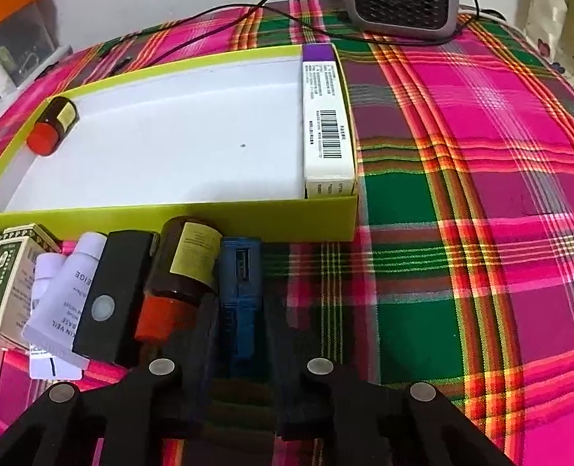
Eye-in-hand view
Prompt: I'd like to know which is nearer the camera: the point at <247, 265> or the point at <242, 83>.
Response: The point at <247, 265> is closer.

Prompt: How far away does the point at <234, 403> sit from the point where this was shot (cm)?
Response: 12.2 centimeters from the camera.

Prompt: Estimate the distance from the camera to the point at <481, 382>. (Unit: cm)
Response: 11.3 centimeters or so.

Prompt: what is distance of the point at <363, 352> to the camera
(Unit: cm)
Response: Somewhere near 12.9 centimeters.

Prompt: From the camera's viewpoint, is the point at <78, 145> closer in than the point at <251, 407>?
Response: No

